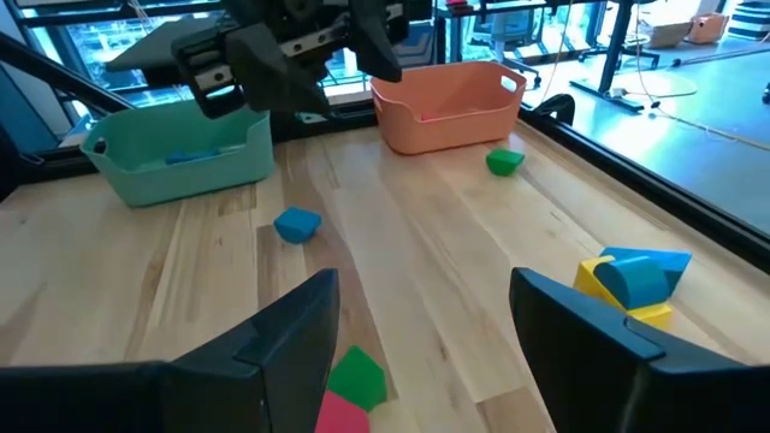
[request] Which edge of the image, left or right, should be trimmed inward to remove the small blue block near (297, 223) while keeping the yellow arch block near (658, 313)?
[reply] left
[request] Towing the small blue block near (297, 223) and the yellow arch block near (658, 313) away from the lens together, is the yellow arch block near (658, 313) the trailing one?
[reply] yes
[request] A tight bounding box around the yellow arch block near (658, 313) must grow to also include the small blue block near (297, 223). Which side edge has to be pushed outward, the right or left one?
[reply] left
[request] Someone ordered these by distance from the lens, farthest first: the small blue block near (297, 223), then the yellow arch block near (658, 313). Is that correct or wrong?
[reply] correct
